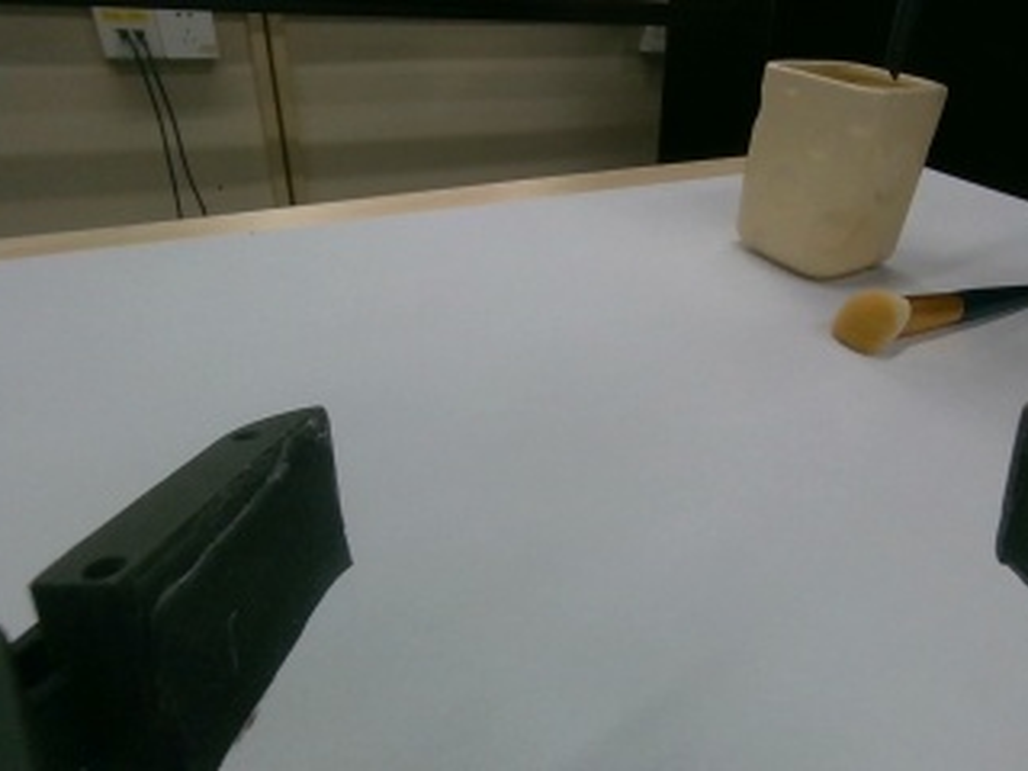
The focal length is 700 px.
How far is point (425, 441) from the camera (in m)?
0.26
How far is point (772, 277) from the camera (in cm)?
41.3
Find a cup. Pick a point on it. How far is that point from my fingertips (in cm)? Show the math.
Where the fingertips would meet: pixel (661, 432), depth ≈ 11.4 cm
Cup: pixel (840, 159), depth ≈ 37.2 cm
Forward = object depth - fingertip depth = 37.2 - 11.4 = 25.8 cm
Right of the fingertips ≈ 11.8 cm
Down from the fingertips ≈ -12.9 cm
Total distance = √(forward² + right² + down²) = √(25.8² + 11.8² + (-12.9)²) = 31.2 cm
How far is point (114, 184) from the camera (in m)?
1.25
